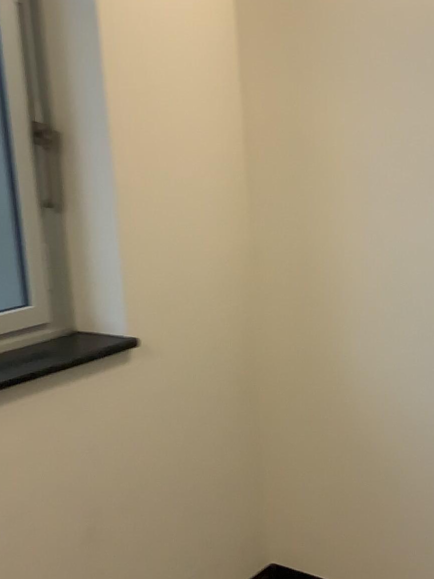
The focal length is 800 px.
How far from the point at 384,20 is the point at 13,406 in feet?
4.97

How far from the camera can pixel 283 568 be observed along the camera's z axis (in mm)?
2970

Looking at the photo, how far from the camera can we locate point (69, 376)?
2.21 meters

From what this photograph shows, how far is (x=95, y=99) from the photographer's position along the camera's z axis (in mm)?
2263

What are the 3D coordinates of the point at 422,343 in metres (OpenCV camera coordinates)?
(0.64, 0.17, 2.44)

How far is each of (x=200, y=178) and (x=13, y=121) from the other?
2.04ft

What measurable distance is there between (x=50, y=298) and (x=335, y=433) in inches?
41.5

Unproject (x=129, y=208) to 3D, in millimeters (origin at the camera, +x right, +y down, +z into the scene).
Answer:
(-255, -239, 2358)

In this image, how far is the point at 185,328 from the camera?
2610mm

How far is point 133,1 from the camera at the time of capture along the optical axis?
7.62 feet

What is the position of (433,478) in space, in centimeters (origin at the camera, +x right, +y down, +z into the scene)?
(68, 60, 250)

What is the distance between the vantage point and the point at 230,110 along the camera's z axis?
2.72m

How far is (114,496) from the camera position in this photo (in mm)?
2383

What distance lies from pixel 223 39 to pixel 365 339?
111 centimetres

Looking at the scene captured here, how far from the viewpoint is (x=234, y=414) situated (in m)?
2.84

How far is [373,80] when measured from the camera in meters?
2.39

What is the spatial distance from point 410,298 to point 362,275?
7.1 inches
